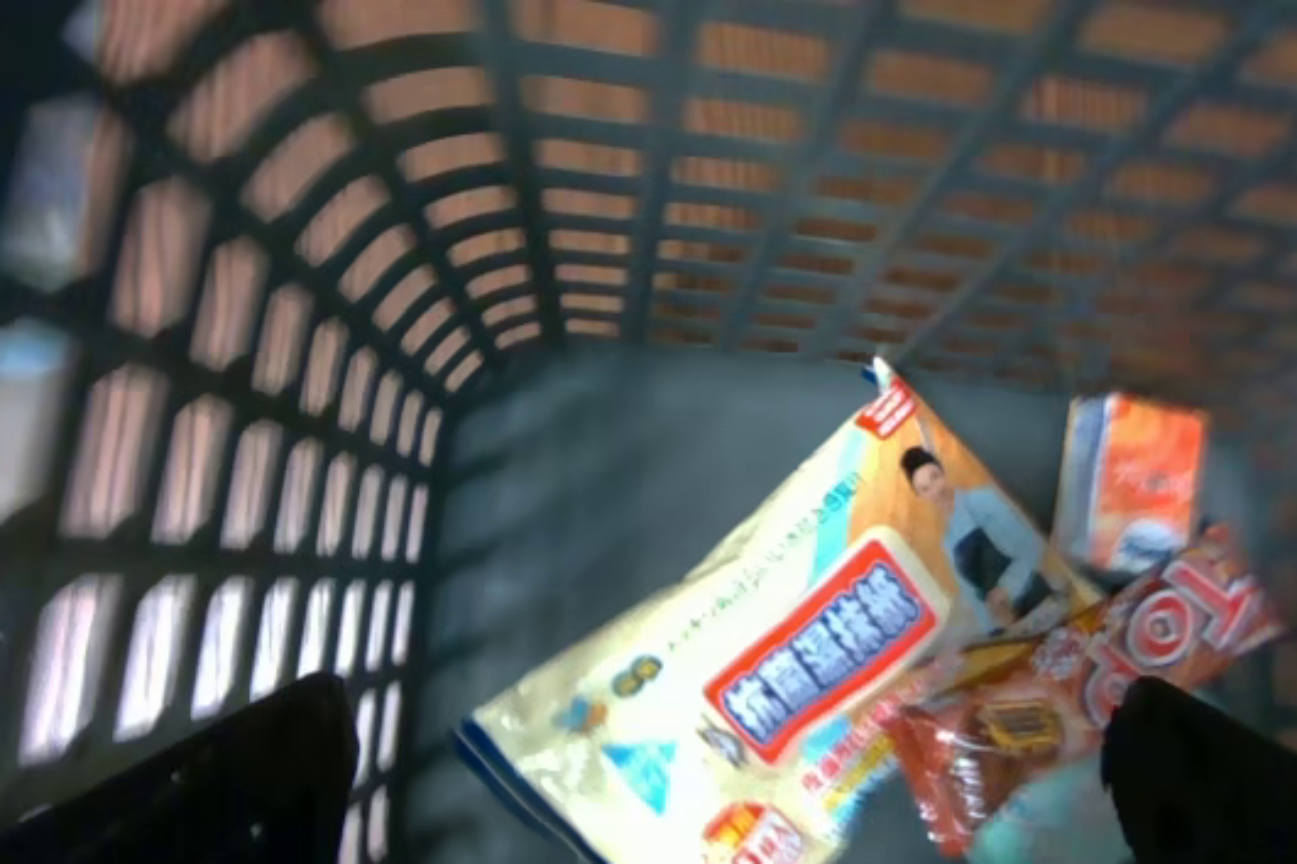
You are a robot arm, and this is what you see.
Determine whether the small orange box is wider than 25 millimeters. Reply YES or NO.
YES
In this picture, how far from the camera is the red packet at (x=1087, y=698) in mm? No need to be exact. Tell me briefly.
Roughly 307 millimeters.
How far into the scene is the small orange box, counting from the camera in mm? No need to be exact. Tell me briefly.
Roughly 336 millimeters from the viewpoint.
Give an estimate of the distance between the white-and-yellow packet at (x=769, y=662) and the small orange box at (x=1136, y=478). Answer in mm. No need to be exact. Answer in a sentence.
They're about 179 millimeters apart.
